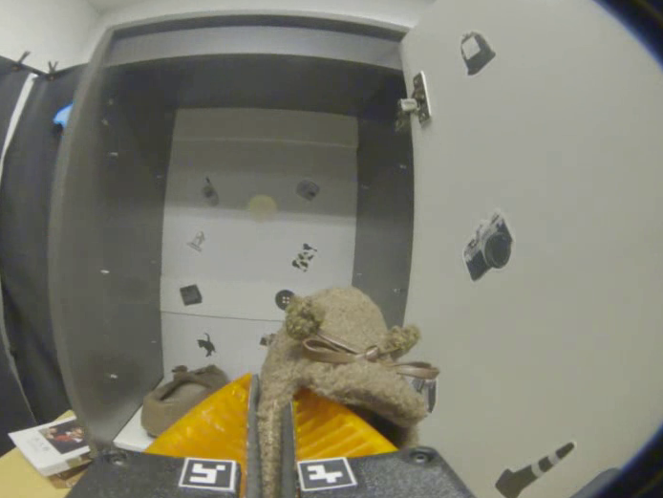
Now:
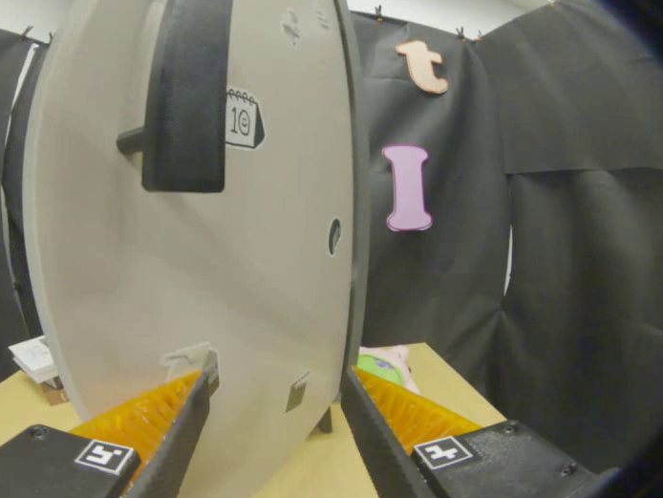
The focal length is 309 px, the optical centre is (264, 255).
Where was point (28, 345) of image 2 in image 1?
[27, 435]
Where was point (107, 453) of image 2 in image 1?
on the gripper
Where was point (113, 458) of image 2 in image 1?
on the gripper
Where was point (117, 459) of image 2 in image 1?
on the gripper
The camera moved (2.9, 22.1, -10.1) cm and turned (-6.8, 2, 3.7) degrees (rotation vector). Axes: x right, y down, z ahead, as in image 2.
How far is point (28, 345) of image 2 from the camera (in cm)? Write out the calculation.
In image 1: (27, 435)
Lens distortion: too large to triangulate
Estimated depth ≈ 53.6 cm
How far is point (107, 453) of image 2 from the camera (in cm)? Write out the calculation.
In image 1: it moves with the camera, so can't triangulate
Estimated depth ≈ 6.5 cm
